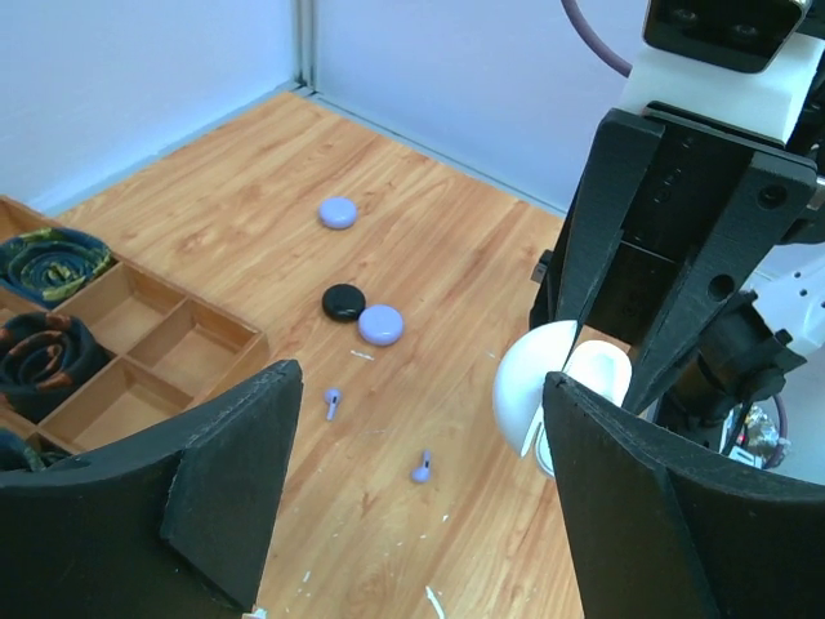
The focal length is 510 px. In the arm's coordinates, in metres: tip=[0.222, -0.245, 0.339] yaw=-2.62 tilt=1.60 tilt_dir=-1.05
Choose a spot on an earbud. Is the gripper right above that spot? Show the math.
Earbud: pixel (419, 476)
Going straight down, the gripper lands at: (367, 610)
Error right in the image ≈ 0.037 m
Error up in the image ≈ 0.109 m
Image right, in the arm's axes = (cos(yaw), sin(yaw)) = (cos(-2.62), sin(-2.62)) = (-0.867, -0.498)
Image up, in the arm's axes = (-sin(yaw), cos(yaw)) = (0.498, -0.867)
Move = error right × image right + error up × image up = 0.037 × (-0.867, -0.498) + 0.109 × (0.498, -0.867) = (0.022, -0.113) m
Target = tip + move = (0.222, -0.245) + (0.022, -0.113) = (0.244, -0.358) m
Length of the move = √(0.022² + (-0.113)²) = 0.115 m
Lined up (within 0.02 m)? 0.115 ≥ 0.02, so no
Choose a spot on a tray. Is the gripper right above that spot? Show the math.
Tray: pixel (178, 351)
Going straight down, the gripper lands at: (367, 610)
Error right in the image ≈ -0.211 m
Error up in the image ≈ 0.217 m
Image right, in the arm's axes = (cos(yaw), sin(yaw)) = (cos(-2.62), sin(-2.62)) = (-0.867, -0.498)
Image up, in the arm's axes = (-sin(yaw), cos(yaw)) = (0.498, -0.867)
Move = error right × image right + error up × image up = -0.211 × (-0.867, -0.498) + 0.217 × (0.498, -0.867) = (0.291, -0.083) m
Target = tip + move = (0.222, -0.245) + (0.291, -0.083) = (0.513, -0.328) m
Length of the move = √(0.291² + (-0.083)²) = 0.303 m
Lined up (within 0.02 m)? 0.303 ≥ 0.02, so no
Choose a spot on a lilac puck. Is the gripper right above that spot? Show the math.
Lilac puck: pixel (379, 321)
Going straight down, the gripper lands at: (367, 610)
Error right in the image ≈ -0.012 m, ignoring height (the point only appears right of the landing spot because of the viewpoint)
Error up in the image ≈ 0.272 m
Image right, in the arm's axes = (cos(yaw), sin(yaw)) = (cos(-2.62), sin(-2.62)) = (-0.867, -0.498)
Image up, in the arm's axes = (-sin(yaw), cos(yaw)) = (0.498, -0.867)
Move = error right × image right + error up × image up = -0.012 × (-0.867, -0.498) + 0.272 × (0.498, -0.867) = (0.146, -0.230) m
Target = tip + move = (0.222, -0.245) + (0.146, -0.230) = (0.368, -0.475) m
Length of the move = √(0.146² + (-0.230)²) = 0.272 m
Lined up (within 0.02 m)? 0.272 ≥ 0.02, so no
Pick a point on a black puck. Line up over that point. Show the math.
Black puck: pixel (344, 302)
Going straight down, the gripper lands at: (367, 610)
Error right in the image ≈ -0.053 m
Error up in the image ≈ 0.293 m
Image right, in the arm's axes = (cos(yaw), sin(yaw)) = (cos(-2.62), sin(-2.62)) = (-0.867, -0.498)
Image up, in the arm's axes = (-sin(yaw), cos(yaw)) = (0.498, -0.867)
Move = error right × image right + error up × image up = -0.053 × (-0.867, -0.498) + 0.293 × (0.498, -0.867) = (0.192, -0.228) m
Target = tip + move = (0.222, -0.245) + (0.192, -0.228) = (0.414, -0.473) m
Length of the move = √(0.192² + (-0.228)²) = 0.298 m
Lined up before the move (within 0.02 m)? 0.298 ≥ 0.02, so no
